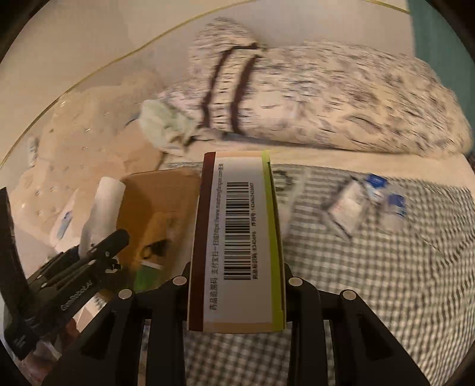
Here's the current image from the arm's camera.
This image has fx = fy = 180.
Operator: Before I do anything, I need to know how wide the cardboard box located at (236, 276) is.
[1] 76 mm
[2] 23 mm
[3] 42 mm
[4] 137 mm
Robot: [3]
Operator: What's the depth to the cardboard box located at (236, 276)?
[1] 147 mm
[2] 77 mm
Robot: [2]
